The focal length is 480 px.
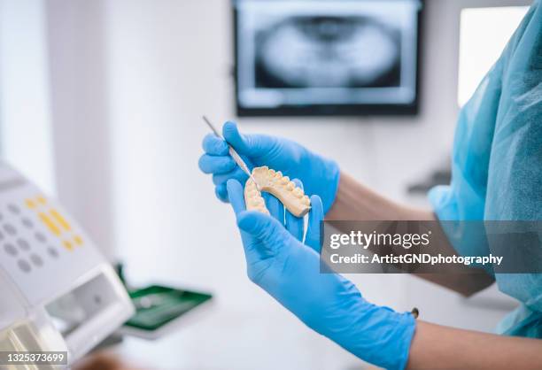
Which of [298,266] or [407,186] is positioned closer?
[298,266]

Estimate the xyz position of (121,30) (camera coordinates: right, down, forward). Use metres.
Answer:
(-0.58, -0.60, 1.88)

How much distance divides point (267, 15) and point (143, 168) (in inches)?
30.6

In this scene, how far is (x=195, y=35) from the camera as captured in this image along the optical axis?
1.84m

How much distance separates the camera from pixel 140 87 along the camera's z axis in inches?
75.0

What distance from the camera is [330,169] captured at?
84cm

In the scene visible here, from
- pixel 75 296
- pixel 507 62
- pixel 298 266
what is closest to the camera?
pixel 298 266

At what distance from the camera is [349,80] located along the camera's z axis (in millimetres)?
1650

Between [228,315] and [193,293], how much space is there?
0.09m

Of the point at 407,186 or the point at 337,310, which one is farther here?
the point at 407,186

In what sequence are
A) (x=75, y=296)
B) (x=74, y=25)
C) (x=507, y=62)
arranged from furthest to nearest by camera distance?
1. (x=74, y=25)
2. (x=75, y=296)
3. (x=507, y=62)

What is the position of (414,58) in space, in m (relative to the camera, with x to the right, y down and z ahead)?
(0.48, -0.42, 1.62)

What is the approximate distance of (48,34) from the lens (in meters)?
1.59

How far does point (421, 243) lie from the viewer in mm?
607

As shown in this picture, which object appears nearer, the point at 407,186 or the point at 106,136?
the point at 407,186

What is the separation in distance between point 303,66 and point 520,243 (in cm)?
119

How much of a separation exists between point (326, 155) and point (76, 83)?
3.13ft

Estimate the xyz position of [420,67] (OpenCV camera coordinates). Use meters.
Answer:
(0.50, -0.40, 1.63)

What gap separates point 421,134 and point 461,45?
3.90ft

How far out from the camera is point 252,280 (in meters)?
0.56

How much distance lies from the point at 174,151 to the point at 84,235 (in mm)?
1136

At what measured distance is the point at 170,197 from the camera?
191cm

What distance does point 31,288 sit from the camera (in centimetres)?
63
